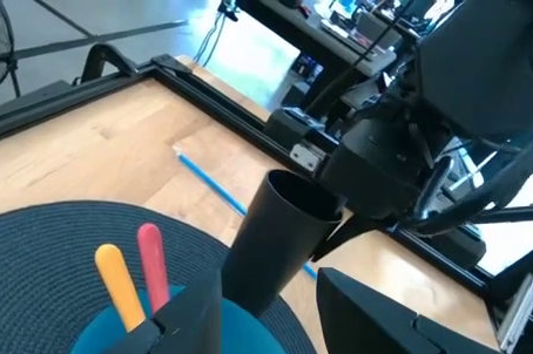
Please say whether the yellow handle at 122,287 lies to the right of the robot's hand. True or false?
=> false
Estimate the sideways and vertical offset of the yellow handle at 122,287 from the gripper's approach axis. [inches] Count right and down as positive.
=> -3.2, 2.9
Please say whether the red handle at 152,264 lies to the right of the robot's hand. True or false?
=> false
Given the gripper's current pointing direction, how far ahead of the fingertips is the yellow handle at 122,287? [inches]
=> 4.8
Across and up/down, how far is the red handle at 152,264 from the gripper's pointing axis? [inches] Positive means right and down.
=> -2.7, 2.7
